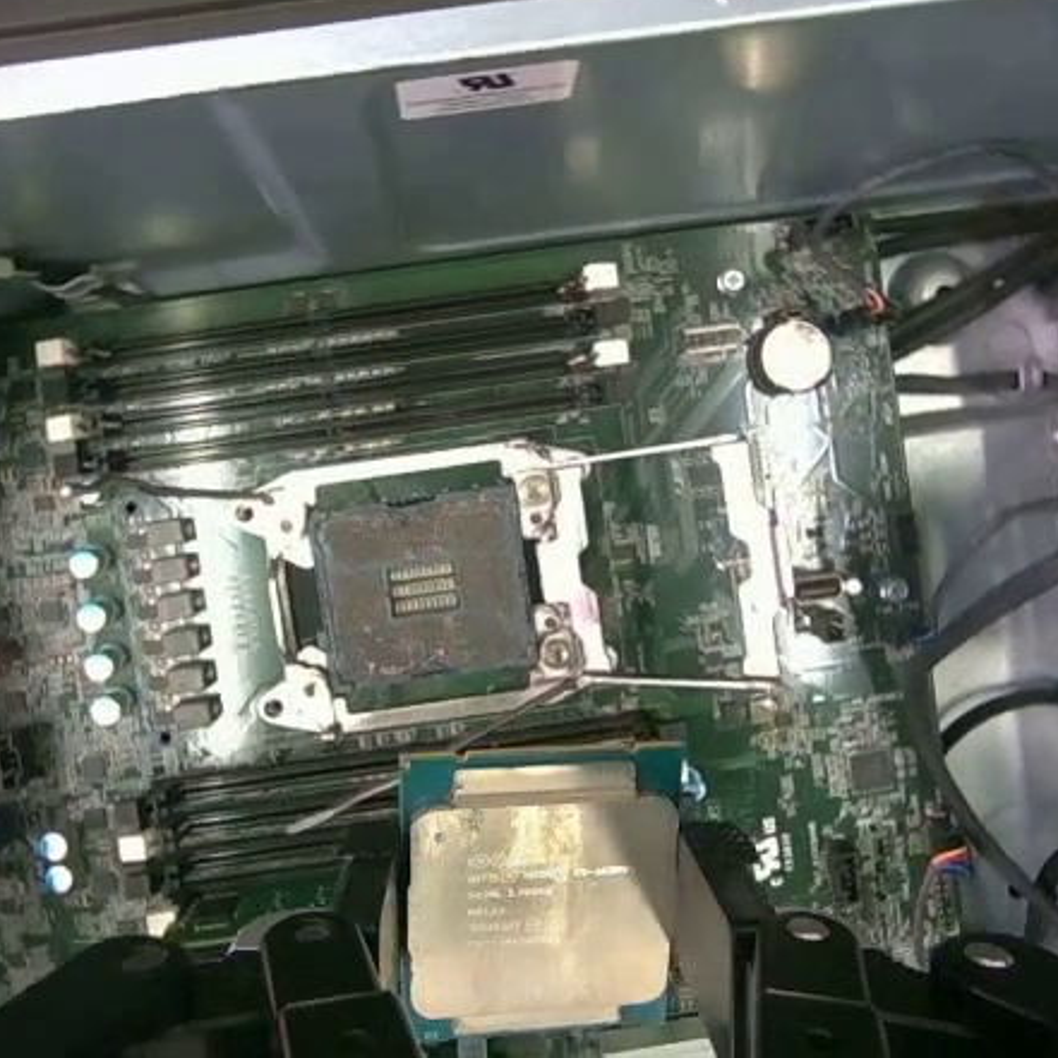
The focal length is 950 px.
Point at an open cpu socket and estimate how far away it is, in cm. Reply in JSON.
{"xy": [421, 591], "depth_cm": 27.0}
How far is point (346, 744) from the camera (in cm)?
27.4
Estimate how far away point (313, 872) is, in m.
0.27
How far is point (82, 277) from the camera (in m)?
0.25
